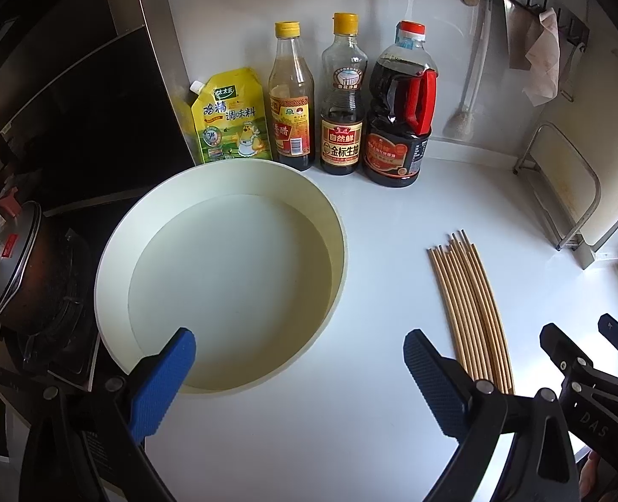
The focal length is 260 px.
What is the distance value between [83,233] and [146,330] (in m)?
0.32

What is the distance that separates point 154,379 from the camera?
67mm

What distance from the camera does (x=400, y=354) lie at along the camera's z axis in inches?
10.13

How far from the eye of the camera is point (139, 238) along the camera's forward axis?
0.30m

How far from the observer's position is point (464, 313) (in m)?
0.27

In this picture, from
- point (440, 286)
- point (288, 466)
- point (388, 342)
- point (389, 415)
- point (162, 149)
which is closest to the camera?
point (288, 466)

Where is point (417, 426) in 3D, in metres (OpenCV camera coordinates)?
(0.115, 0.182, 0.210)

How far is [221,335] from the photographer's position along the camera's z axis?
249mm

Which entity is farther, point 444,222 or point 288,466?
point 444,222

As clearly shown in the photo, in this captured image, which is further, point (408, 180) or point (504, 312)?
point (408, 180)

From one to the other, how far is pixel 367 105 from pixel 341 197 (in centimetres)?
15.1

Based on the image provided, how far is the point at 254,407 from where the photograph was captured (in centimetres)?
22.9

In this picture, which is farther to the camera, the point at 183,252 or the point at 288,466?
the point at 183,252

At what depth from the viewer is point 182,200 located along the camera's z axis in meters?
0.34

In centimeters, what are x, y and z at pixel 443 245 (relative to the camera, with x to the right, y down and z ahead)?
(19.2, -0.9, 33.6)

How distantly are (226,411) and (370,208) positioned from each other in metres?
0.33

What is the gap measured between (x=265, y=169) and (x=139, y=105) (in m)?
0.22

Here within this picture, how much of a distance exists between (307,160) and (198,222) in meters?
0.20

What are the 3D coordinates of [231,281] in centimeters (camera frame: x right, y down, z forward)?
(-8.7, 3.5, 28.5)

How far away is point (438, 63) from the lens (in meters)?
0.30

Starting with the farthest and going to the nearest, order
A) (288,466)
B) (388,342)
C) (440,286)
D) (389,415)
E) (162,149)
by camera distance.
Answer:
(162,149)
(440,286)
(388,342)
(389,415)
(288,466)

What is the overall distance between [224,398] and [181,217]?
9.90 inches

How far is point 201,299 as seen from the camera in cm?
27.2
